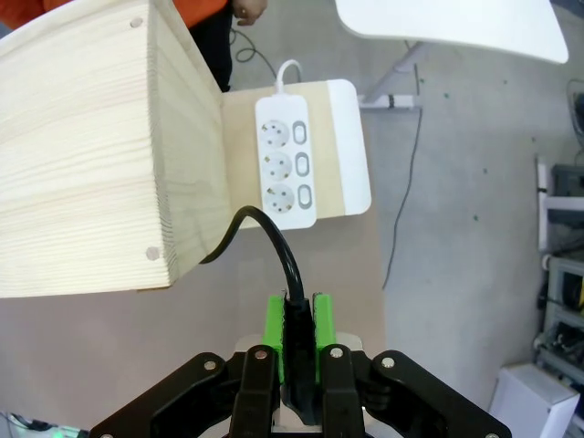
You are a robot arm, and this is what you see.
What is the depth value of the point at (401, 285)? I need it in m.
1.48 m
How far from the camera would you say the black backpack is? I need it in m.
not in the image
